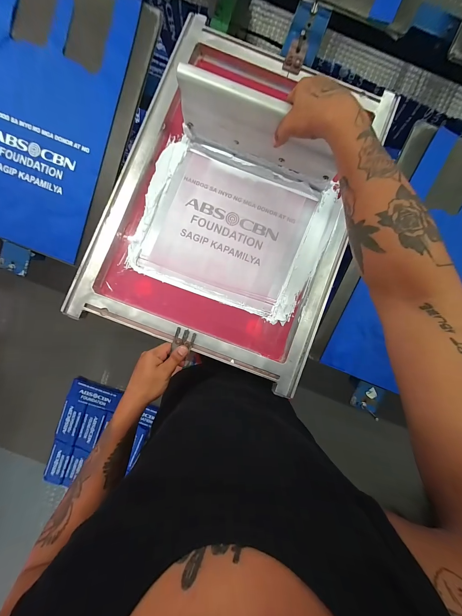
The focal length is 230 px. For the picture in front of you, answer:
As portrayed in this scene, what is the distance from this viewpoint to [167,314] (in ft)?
1.57

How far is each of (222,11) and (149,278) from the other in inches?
29.02

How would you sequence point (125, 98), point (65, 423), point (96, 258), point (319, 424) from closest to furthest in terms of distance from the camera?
point (96, 258)
point (125, 98)
point (319, 424)
point (65, 423)

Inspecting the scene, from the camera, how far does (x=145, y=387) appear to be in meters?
0.39

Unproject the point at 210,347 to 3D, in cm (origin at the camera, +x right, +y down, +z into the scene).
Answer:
(-4.1, 7.8, 44.6)

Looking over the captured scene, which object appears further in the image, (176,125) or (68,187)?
(68,187)

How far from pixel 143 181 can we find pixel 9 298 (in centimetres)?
161.9

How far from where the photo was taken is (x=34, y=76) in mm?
507

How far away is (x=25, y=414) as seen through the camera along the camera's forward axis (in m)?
1.68

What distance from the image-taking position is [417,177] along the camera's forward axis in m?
0.50

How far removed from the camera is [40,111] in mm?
521

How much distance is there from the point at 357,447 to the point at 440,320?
69.7cm

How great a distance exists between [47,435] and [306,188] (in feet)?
7.88

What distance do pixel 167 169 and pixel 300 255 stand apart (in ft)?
1.10

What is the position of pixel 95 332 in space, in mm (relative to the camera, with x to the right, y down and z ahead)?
(-1133, 201, 1883)

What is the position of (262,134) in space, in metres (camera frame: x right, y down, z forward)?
(0.055, -0.305, 0.398)

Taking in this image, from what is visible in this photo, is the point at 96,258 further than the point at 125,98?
No

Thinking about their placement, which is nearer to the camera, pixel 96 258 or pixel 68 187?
pixel 96 258

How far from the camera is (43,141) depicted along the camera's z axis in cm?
54.1

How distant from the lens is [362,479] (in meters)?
0.71

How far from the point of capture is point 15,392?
5.262ft

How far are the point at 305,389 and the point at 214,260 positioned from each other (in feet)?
2.23

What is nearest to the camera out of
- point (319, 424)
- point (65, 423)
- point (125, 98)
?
point (125, 98)
